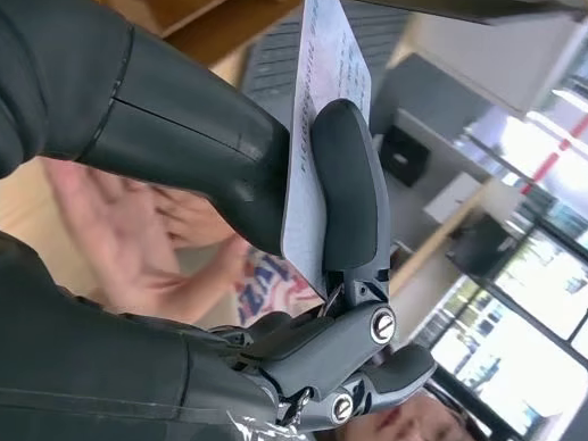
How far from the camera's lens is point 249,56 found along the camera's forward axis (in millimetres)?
560

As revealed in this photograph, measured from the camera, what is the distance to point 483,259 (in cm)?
284.3

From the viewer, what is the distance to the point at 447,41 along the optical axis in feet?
2.518

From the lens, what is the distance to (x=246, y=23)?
35.0cm

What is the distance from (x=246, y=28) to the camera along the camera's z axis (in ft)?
1.138

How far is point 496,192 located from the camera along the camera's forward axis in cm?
276.2

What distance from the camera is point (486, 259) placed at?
9.336 feet
